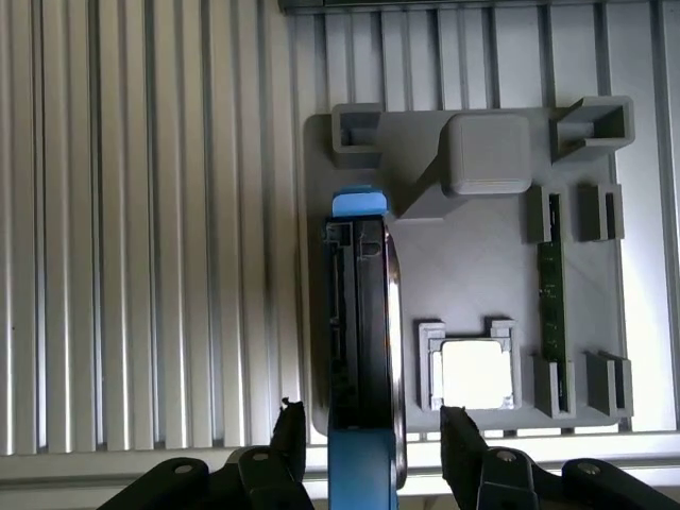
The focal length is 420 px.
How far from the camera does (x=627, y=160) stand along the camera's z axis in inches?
11.27

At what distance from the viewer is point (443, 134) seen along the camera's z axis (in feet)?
0.484

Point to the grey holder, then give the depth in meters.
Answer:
[477, 266], 0.276 meters

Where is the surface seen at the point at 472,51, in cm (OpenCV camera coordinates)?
(9.3, -14.5, 28.9)

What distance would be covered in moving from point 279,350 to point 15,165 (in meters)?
0.225

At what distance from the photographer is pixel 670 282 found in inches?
11.29

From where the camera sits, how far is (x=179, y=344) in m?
0.284

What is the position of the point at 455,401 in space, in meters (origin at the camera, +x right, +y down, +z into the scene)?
(0.072, 0.087, 0.257)

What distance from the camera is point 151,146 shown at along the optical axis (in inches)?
11.37

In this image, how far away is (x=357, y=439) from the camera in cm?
12.6

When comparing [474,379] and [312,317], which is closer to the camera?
[474,379]

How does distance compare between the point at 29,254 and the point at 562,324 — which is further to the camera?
the point at 29,254

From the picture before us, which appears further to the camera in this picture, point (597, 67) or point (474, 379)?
point (597, 67)

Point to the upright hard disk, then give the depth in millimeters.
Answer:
[356,307], 130 millimeters

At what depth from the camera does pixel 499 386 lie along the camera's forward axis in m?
0.258

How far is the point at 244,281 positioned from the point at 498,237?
173 mm

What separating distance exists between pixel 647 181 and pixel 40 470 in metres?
0.459

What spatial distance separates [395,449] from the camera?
4.97 inches

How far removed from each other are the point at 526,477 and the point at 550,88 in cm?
28.1
